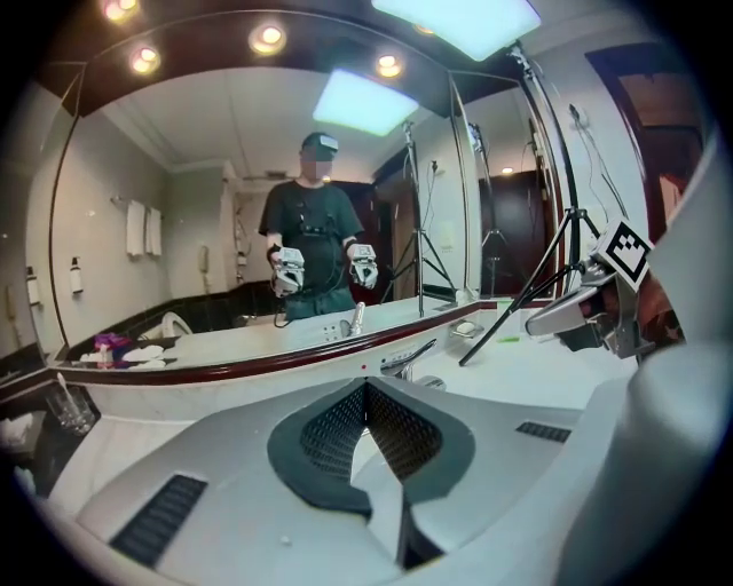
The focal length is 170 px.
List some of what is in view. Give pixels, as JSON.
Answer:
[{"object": "faucet", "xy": [407, 365]}]

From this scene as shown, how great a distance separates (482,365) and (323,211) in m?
0.93

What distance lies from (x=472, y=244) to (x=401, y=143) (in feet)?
4.09

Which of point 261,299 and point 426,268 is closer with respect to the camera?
point 426,268

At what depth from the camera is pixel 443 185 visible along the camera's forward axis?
0.92 m

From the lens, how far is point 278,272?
558mm

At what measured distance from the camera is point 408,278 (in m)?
1.42

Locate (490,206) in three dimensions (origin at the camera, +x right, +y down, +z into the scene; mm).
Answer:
(650, -427, 714)

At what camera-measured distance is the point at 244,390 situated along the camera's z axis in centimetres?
27.0

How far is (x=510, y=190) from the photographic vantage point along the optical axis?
62.9 cm

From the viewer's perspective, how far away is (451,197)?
89.6 centimetres

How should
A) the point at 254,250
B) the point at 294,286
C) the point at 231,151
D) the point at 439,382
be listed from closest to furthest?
the point at 439,382, the point at 294,286, the point at 231,151, the point at 254,250

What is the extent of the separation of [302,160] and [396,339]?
96.3 cm

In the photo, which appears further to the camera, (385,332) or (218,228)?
(218,228)

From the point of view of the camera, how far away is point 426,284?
3.891 feet

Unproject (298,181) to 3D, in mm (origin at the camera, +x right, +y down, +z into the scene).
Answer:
(-339, -565, 778)

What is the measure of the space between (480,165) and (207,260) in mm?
2140

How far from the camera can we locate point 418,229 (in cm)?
75.5
